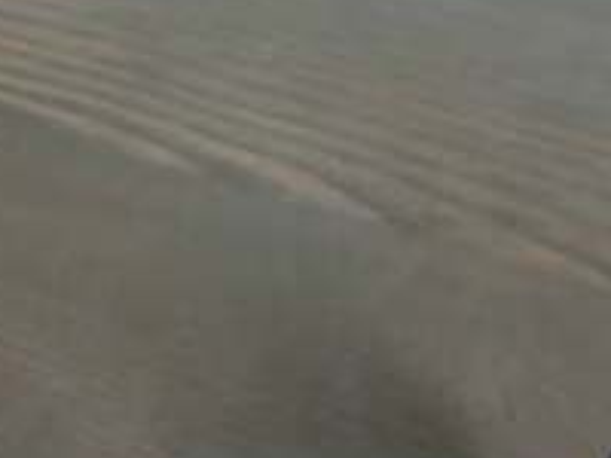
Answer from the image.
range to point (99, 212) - 30.9 centimeters
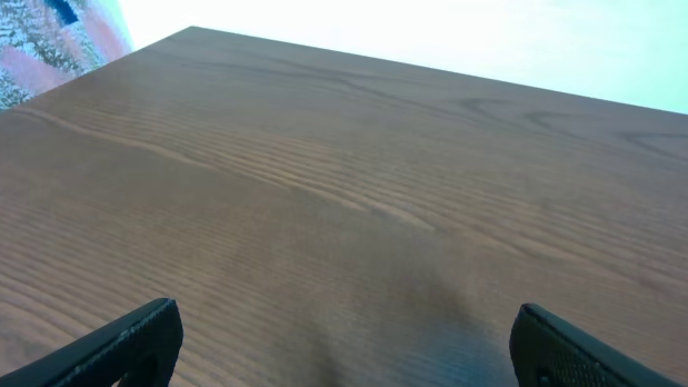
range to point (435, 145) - 41.5 centimeters
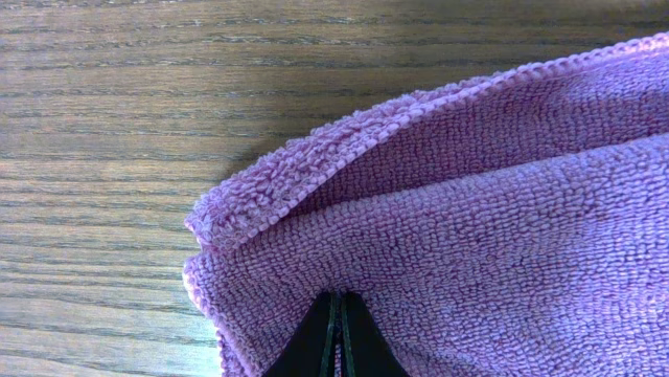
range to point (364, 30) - 8.8 centimeters
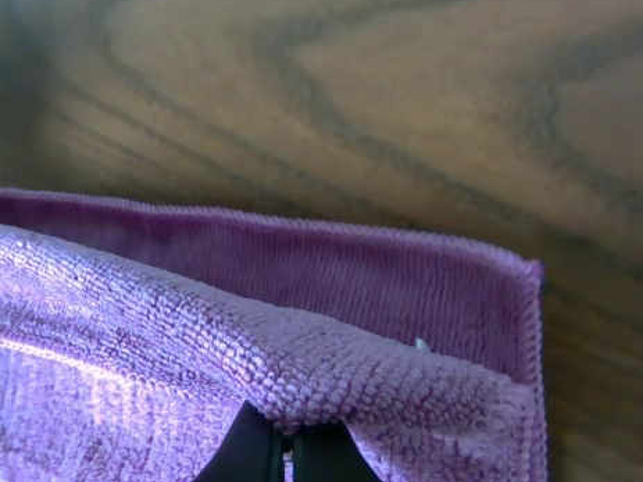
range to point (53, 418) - 16.1 centimeters
